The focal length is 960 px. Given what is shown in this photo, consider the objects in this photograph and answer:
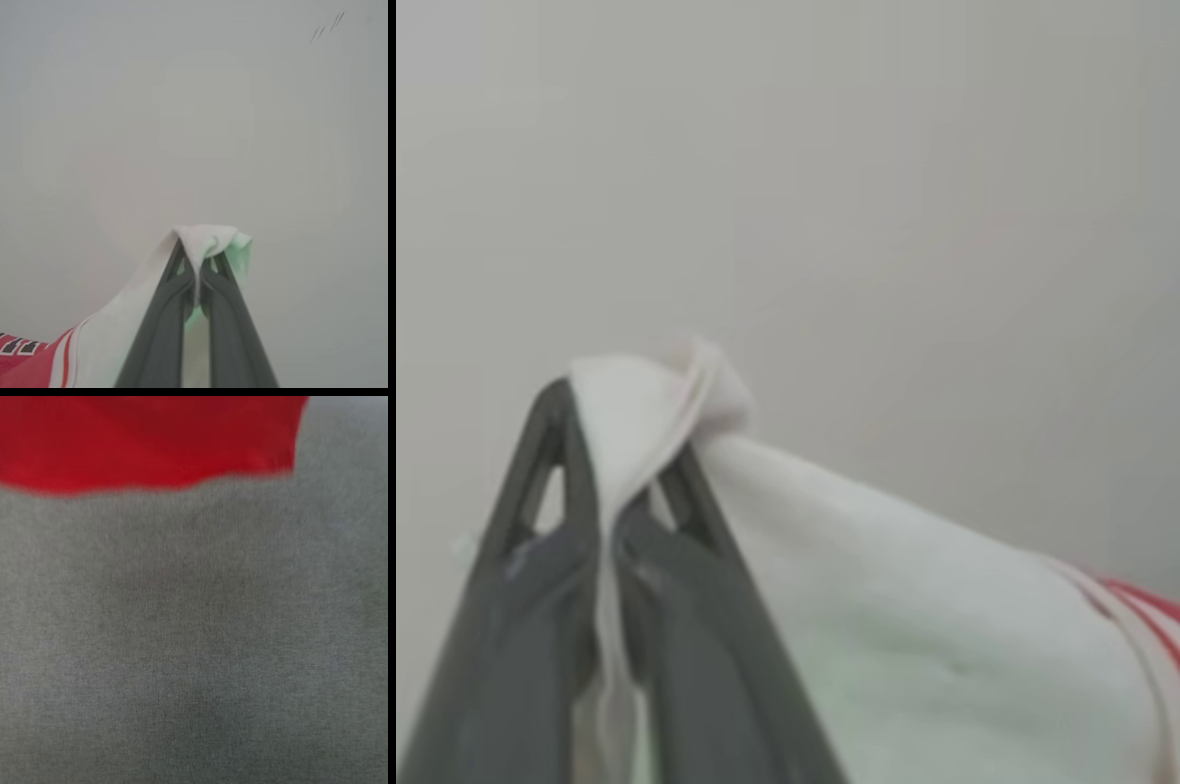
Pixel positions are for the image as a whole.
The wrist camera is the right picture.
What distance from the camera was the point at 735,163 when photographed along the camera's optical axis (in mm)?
368

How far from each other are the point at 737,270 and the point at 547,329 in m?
0.080

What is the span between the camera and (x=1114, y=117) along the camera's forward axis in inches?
16.26

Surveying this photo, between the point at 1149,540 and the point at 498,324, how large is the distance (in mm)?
348

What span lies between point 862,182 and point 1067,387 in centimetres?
14.8

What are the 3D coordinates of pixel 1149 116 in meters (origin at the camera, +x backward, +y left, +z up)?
(-0.418, -0.149, 0.115)

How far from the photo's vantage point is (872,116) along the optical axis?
0.378 meters

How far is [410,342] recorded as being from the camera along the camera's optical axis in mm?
358

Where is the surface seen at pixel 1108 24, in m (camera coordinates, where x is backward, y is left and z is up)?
(-0.392, -0.127, 0.146)

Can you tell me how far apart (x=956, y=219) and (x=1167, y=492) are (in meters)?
0.196

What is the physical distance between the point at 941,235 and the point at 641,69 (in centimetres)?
14.7

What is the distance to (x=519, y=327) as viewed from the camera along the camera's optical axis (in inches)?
14.55

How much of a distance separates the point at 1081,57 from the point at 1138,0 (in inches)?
1.22

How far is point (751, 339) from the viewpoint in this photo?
406 mm

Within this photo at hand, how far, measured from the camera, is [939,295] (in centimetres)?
42.5

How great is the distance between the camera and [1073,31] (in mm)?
389

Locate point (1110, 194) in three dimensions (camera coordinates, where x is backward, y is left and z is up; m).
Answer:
(-0.429, -0.135, 0.084)

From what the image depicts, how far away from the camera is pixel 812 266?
0.400 metres
